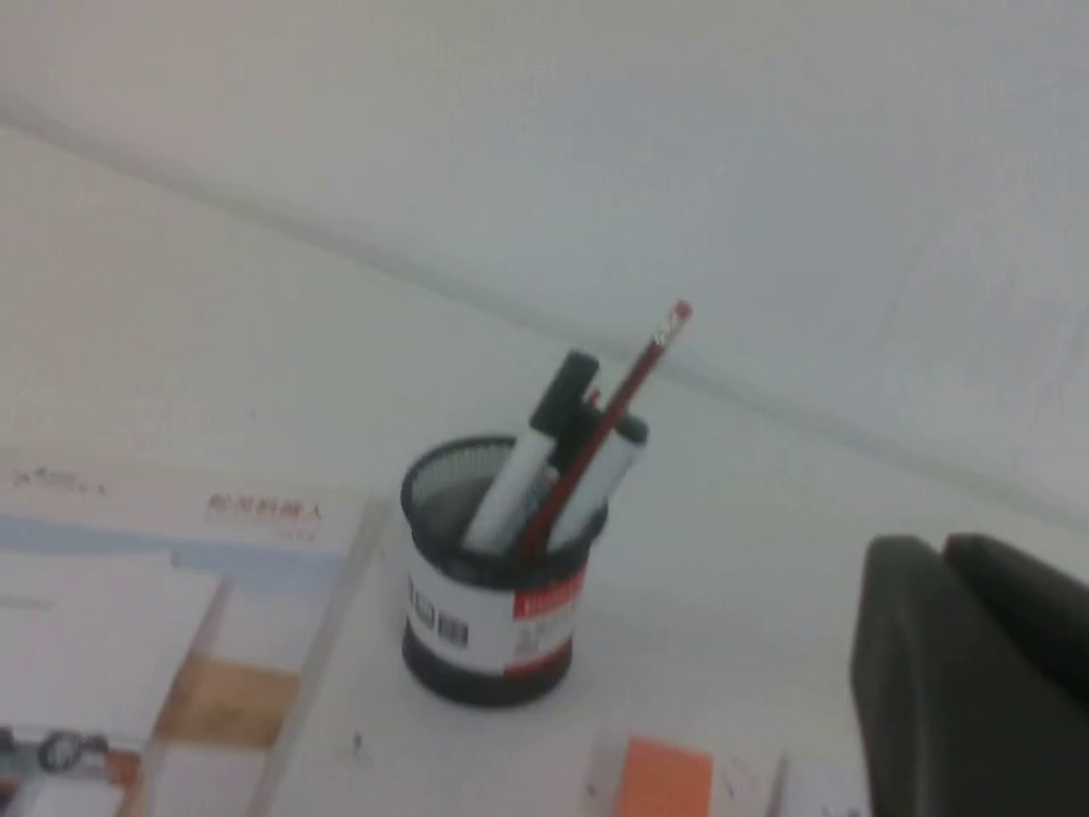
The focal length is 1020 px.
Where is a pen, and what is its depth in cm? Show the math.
Position in the image: (562, 400)
Edge pixels: (478, 551), (584, 354)
Span in pixels = √((584 − 478)² + (551 − 354)²) = 224 px
Actual span ≈ 10.1 cm
Depth = focal length × actual span ÷ span in pixels = 1020 × 10.1 ÷ 224 = 46.0 cm
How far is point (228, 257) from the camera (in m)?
0.893
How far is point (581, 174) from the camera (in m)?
0.742
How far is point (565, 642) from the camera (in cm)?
50.7
